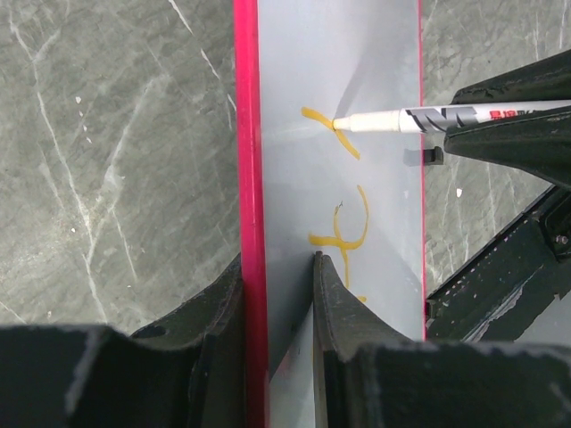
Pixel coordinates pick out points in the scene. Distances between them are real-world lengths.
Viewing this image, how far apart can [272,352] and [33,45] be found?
283 millimetres

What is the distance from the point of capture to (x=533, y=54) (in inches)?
17.56

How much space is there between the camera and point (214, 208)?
322mm

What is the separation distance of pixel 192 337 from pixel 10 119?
10.89 inches

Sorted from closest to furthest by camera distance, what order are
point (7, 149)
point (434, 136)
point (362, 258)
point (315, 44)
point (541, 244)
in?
point (315, 44) < point (362, 258) < point (7, 149) < point (434, 136) < point (541, 244)

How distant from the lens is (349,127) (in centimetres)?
16.7

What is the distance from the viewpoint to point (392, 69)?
0.761ft

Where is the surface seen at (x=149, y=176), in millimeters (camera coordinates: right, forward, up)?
(-105, 304, 29)

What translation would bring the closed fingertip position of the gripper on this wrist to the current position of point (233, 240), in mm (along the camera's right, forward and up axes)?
(-44, 179, -4)

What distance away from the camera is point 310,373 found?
0.454 ft

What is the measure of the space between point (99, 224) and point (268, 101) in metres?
0.223

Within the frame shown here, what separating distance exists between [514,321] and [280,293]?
1.427 ft

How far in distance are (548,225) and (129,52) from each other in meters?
0.484

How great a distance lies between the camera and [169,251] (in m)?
0.310

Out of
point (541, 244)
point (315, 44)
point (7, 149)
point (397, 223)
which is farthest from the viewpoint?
point (541, 244)

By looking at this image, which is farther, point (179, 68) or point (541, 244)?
point (541, 244)

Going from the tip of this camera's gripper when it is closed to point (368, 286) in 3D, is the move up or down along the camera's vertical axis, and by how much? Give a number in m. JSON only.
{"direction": "down", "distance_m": 0.020}

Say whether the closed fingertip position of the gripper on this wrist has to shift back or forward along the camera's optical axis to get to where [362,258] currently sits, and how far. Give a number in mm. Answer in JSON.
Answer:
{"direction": "forward", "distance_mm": 45}

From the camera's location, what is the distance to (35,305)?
0.280 meters

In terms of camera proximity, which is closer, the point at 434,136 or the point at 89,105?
the point at 89,105

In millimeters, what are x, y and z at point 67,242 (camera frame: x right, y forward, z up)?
(-158, 285, -21)

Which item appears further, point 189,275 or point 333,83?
point 189,275

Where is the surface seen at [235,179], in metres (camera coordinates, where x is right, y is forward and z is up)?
(-0.042, 0.327, 0.029)

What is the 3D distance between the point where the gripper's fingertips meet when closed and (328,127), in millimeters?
58

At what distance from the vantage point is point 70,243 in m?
0.286

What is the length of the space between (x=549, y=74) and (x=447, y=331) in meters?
0.353

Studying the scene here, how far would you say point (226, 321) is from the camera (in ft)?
0.282
